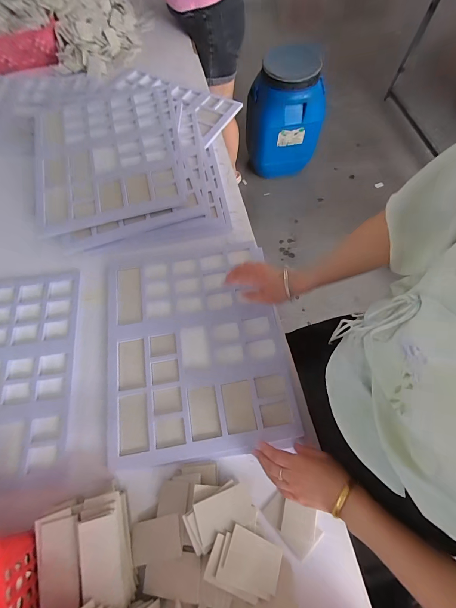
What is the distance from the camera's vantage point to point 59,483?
0.493 meters

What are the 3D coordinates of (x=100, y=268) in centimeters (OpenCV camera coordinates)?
(-30.2, -8.4, 66.2)

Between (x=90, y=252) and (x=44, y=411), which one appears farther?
(x=90, y=252)

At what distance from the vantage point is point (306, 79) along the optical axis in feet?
4.173

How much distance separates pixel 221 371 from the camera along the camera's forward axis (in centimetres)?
55.0

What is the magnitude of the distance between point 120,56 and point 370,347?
4.152 ft

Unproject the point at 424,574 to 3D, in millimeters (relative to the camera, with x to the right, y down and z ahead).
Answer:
(216, 297, 307)

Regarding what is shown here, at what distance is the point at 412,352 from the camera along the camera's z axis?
255mm

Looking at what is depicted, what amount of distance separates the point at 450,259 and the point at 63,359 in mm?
648

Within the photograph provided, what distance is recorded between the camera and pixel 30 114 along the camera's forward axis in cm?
84.5

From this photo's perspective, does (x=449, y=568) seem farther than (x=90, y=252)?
No

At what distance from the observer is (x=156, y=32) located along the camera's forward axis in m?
1.089

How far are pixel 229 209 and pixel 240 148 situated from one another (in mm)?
1133

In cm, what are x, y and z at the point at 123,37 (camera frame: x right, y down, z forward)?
(-38.2, -97.6, 102.3)

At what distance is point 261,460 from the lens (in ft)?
1.525

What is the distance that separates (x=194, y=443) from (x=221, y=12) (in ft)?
4.499

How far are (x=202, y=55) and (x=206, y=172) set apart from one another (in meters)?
0.716

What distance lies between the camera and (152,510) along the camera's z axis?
46.8cm

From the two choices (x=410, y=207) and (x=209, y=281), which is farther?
(x=209, y=281)

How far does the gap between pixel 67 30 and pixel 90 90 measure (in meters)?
0.310

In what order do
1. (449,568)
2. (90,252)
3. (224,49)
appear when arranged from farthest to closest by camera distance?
(224,49) → (90,252) → (449,568)

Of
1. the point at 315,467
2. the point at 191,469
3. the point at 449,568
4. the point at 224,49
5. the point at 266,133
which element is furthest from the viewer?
the point at 266,133

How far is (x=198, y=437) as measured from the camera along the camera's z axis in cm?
50.2
